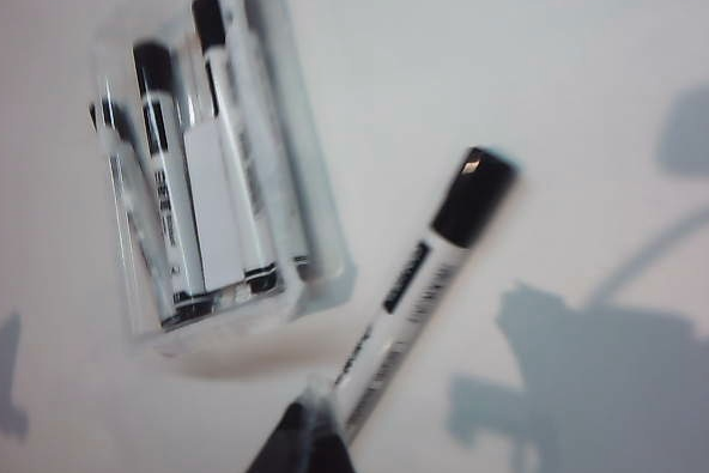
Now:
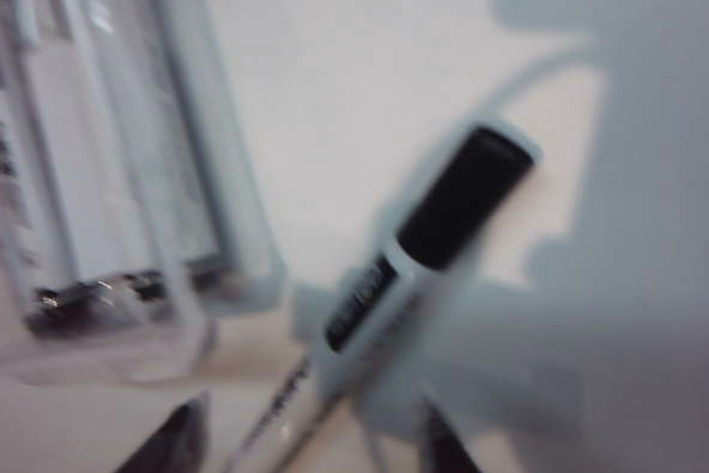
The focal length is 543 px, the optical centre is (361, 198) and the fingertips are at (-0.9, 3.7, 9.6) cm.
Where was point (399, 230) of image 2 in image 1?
[431, 222]
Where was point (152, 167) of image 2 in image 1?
[272, 181]
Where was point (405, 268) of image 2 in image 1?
[436, 245]
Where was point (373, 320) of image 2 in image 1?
[415, 284]
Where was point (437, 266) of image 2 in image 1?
[457, 244]
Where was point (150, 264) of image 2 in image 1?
[264, 261]
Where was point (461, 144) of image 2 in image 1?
[467, 158]
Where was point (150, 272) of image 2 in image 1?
[264, 267]
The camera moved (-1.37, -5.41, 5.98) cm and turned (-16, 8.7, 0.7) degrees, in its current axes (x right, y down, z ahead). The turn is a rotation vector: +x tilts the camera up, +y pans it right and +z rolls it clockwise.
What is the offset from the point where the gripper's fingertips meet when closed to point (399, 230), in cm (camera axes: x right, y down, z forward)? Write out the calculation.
Same point in image 1: (431, 222)
Lens distortion: small
Corrected for the turn = (431, 222) rotated by (16, -8.7, -0.7) degrees = (348, 68)
Disparity in y = 68 - 230 = -162 px
Pixels from centre = 68 - 198 = -130 px
Depth = (focal length × move down - pixels from centre × move ahead) / disparity = (543 × (-5.41) - (-130) × 5.98) / (-162) = (-2937.63 - (-777.4)) / (-162) = -2160.23 / (-162) = 13.3 cm
Right of the camera = (x - centre x) × depth / focal length = (399 - 361) × 13.3 / 543 = 0.9 cm
Down from the camera = (y - centre y) × depth / focal length = (230 - 198) × 13.3 / 543 = 0.8 cm
From the fingertips = (right, down, depth) - fingertips = (0.9, 0.8, 13.3) - (-0.9, 3.7, 9.6) = (1.8, -2.9, 3.7) cm
Between the fingers? no
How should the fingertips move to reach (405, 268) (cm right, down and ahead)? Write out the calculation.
Same point in image 1: (436, 245)
Lens distortion: small
Corrected for the turn = (436, 245) rotated by (16, -8.7, -0.7) degrees = (353, 91)
Disparity in y = 91 - 268 = -177 px
Pixels from centre = 91 - 198 = -107 px
Depth = (focal length × move down - pixels from centre × move ahead) / disparity = (543 × (-5.41) - (-107) × 5.98) / (-177) = (-2937.63 - (-639.86)) / (-177) = -2297.77 / (-177) = 13.0 cm
Right of the camera = (x - centre x) × depth / focal length = (405 - 361) × 13.0 / 543 = 1.1 cm
Down from the camera = (y - centre y) × depth / focal length = (268 - 198) × 13.0 / 543 = 1.7 cm
From the fingertips = (right, down, depth) - fingertips = (1.1, 1.7, 13.0) - (-0.9, 3.7, 9.6) = (2.0, -2.0, 3.4) cm
Between the fingers? no
